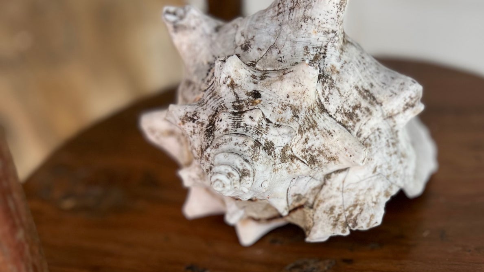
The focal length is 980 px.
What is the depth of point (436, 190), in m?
0.611
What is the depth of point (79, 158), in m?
0.691
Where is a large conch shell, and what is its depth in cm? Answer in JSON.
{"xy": [291, 114], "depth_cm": 51.7}
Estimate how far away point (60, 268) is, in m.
0.578
